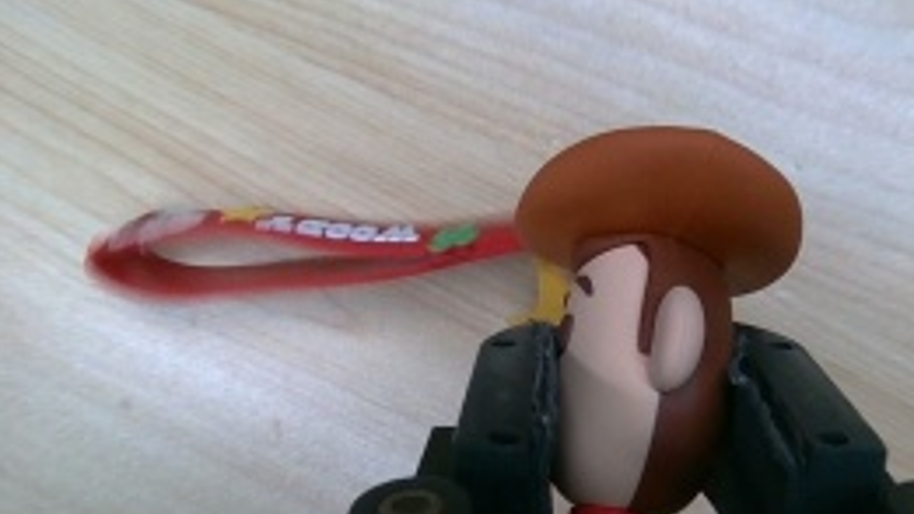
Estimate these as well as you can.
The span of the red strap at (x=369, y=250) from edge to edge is 1.6 centimeters.
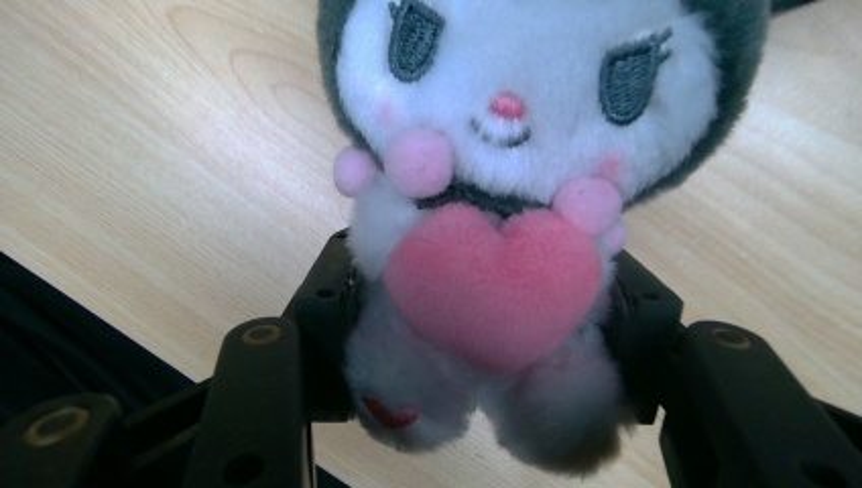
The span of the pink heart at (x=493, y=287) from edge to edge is 3.1 centimeters.
